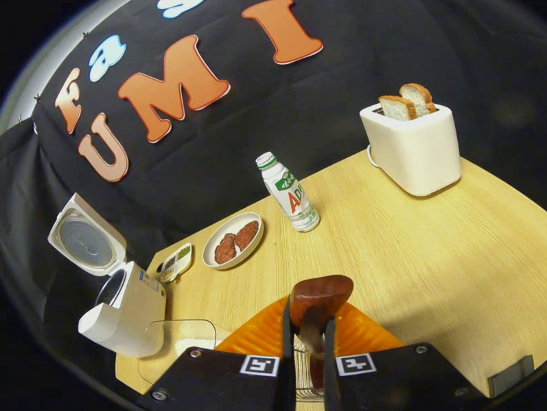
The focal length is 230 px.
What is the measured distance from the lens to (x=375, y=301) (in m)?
0.243

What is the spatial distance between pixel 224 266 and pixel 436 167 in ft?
1.623

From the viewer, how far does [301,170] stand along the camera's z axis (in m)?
0.702

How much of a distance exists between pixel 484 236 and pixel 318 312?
0.947 feet

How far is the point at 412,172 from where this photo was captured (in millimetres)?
300

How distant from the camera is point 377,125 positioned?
33.0 centimetres

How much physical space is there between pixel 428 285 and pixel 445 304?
41mm

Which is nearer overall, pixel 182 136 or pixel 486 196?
pixel 486 196

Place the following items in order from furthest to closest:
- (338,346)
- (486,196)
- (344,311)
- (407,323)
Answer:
(486,196), (407,323), (344,311), (338,346)

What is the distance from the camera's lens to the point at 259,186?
2.474 feet

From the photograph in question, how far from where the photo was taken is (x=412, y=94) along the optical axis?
25.5 centimetres

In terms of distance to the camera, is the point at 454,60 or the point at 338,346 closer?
the point at 338,346

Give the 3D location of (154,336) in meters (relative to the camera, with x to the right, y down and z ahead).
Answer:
(-0.276, 0.320, 0.342)

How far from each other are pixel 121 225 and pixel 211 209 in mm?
653

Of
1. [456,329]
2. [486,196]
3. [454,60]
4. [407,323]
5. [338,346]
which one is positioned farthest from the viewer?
[454,60]

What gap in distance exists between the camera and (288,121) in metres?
0.606

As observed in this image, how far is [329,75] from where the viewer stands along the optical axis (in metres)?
0.507

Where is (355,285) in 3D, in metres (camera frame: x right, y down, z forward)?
(0.116, 0.134, 0.283)

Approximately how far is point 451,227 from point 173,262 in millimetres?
777

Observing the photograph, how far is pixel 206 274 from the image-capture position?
21.18 inches

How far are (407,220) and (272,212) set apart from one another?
0.374 metres

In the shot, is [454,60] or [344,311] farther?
[454,60]

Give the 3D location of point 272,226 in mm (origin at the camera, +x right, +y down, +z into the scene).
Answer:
(-2, 60, 553)
